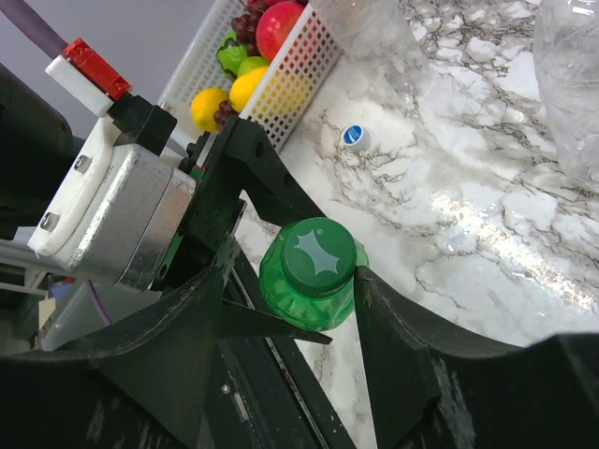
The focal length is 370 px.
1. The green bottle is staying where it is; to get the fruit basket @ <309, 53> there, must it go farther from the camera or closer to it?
closer
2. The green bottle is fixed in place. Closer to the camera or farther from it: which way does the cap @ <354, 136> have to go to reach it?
closer
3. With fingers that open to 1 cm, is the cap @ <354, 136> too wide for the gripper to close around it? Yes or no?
yes
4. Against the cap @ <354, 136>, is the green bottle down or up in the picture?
down
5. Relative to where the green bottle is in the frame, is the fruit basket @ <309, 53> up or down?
up
